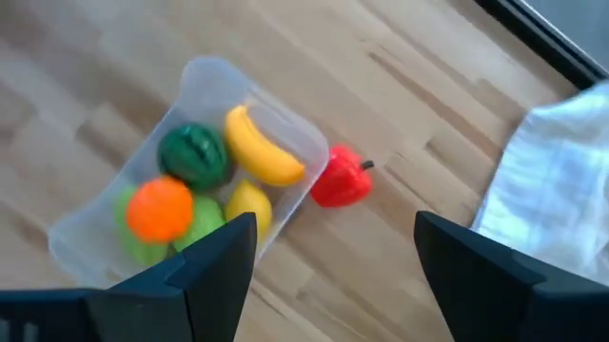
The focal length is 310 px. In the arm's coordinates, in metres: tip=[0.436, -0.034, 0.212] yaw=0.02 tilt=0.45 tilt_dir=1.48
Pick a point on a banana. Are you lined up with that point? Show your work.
Banana: at (262, 146)
Going straight down, the gripper lands at: (305, 208)
Error right in the image ≈ -0.045 m
Error up in the image ≈ 0.061 m
Image right, in the arm's axes = (cos(yaw), sin(yaw)) = (cos(0.02), sin(0.02)) = (1.000, 0.020)
Image up, in the arm's axes = (-sin(yaw), cos(yaw)) = (-0.020, 1.000)
Move = error right × image right + error up × image up = -0.045 × (1.000, 0.020) + 0.061 × (-0.020, 1.000) = (-0.046, 0.060) m
Target = tip + move = (0.436, -0.034) + (-0.046, 0.060) = (0.390, 0.026) m
Distance to move = √((-0.046)² + 0.060²) = 0.076 m
Lined up (within 0.02 m)? 0.076 ≥ 0.02, so no
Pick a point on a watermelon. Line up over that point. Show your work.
Watermelon: at (192, 154)
Going straight down, the gripper lands at: (305, 208)
Error right in the image ≈ -0.109 m
Error up in the image ≈ 0.051 m
Image right, in the arm's axes = (cos(yaw), sin(yaw)) = (cos(0.02), sin(0.02)) = (1.000, 0.020)
Image up, in the arm's axes = (-sin(yaw), cos(yaw)) = (-0.020, 1.000)
Move = error right × image right + error up × image up = -0.109 × (1.000, 0.020) + 0.051 × (-0.020, 1.000) = (-0.110, 0.049) m
Target = tip + move = (0.436, -0.034) + (-0.110, 0.049) = (0.326, 0.015) m
Distance to move = √((-0.110)² + 0.049²) = 0.120 m
Lined up before the move (within 0.02 m)? 0.120 ≥ 0.02, so no
